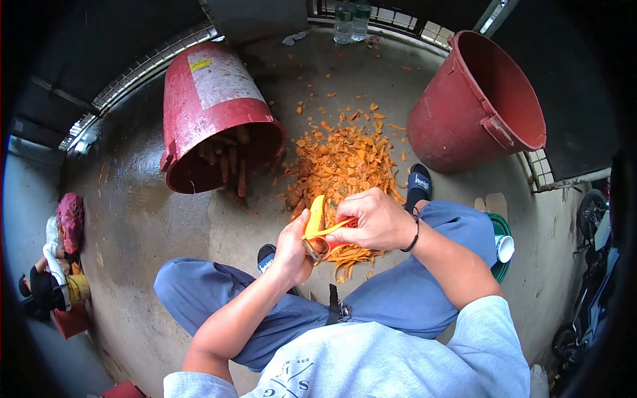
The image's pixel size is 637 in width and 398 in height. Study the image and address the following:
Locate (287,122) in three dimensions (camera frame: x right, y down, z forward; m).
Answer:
(-0.126, -0.363, 0.870)

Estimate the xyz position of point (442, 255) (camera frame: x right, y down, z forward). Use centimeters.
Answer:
(18.9, 8.0, 25.5)

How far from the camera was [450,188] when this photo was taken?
77.0 centimetres

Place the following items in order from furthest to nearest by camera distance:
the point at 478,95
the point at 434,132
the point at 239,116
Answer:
the point at 434,132 → the point at 239,116 → the point at 478,95

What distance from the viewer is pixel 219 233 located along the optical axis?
2.703 ft

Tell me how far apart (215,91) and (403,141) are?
30.57 inches

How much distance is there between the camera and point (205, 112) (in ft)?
1.547

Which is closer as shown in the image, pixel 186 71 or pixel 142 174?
pixel 186 71

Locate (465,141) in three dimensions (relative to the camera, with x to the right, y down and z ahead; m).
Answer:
(0.465, -0.190, 0.486)

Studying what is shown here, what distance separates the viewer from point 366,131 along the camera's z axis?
83.4 centimetres

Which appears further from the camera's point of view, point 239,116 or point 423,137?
point 423,137

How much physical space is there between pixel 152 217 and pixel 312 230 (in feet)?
3.277

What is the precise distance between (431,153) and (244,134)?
77.2 cm

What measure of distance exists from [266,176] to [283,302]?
54.2 cm

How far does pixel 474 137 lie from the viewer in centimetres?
43.7

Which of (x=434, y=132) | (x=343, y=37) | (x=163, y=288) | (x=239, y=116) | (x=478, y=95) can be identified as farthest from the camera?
(x=343, y=37)

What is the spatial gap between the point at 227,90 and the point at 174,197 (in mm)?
640

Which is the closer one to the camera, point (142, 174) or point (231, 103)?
point (231, 103)

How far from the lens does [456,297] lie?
265mm

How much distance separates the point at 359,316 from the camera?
401 millimetres

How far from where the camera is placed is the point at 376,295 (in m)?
0.432

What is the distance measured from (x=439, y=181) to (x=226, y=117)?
0.857 meters

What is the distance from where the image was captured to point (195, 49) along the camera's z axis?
0.523 m
